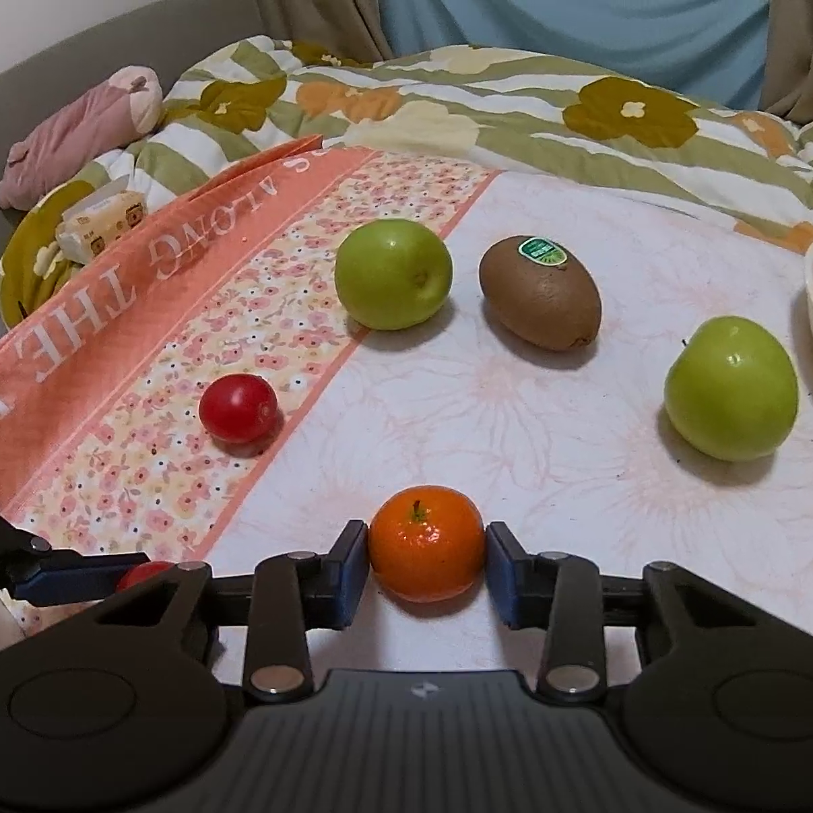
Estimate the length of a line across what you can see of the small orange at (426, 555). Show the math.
True span ≈ 3.3 cm
Opposite edges: (426, 485), (426, 603)
Span in pixels = 603 - 485 = 118 px
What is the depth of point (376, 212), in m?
0.316
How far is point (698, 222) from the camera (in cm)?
28.5
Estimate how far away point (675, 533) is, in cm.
16.4
